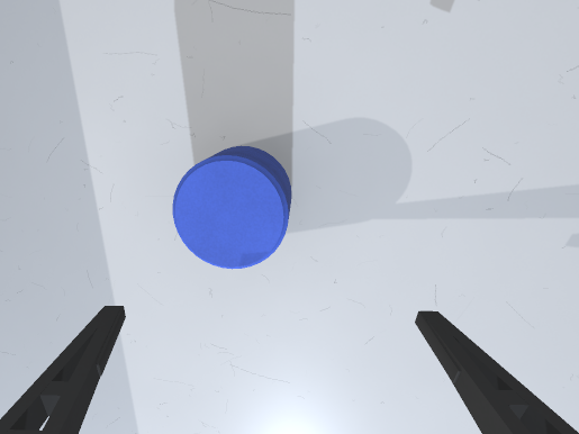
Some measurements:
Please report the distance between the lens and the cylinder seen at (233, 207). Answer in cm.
About 10.7 cm.
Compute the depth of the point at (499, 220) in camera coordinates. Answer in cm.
It's roughly 13.8 cm from the lens.
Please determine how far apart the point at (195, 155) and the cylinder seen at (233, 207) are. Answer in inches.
It's about 1.5 in.
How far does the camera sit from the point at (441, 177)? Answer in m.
Maybe 0.134 m.
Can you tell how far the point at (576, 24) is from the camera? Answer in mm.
Maybe 120 mm.
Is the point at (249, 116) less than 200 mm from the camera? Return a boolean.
true
